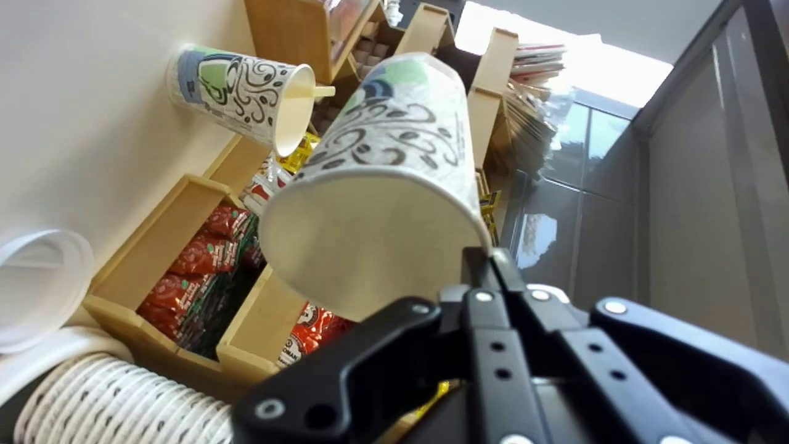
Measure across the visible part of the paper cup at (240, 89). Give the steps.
Real span ~ 6.6 cm
Endpoints: (233, 130), (246, 55)
Apparent span = sqrt((246 - 233)**2 + (130 - 55)**2) = 76 px
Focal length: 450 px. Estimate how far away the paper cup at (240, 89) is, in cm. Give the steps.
Distance = focal length * real span / apparent span = 450 * 6.6 / 76 = 39.1 cm
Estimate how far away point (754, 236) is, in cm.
55.2
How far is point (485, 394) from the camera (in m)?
0.080
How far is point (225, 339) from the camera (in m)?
0.392
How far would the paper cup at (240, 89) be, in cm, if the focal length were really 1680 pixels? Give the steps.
Distance = focal length * real span / apparent span = 1680 * 6.6 / 76 = 145.9 cm
